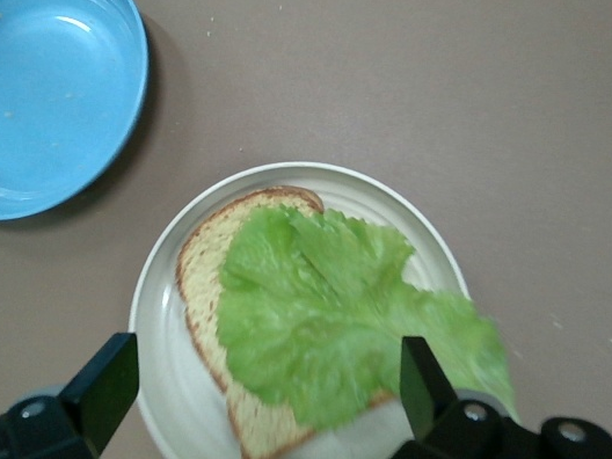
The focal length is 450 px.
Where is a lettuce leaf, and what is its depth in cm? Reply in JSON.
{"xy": [317, 307], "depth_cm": 24.7}
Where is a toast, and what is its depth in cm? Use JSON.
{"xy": [268, 430], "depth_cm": 25.1}
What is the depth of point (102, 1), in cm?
33.1
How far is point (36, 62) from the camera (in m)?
0.338
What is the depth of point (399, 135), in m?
0.295
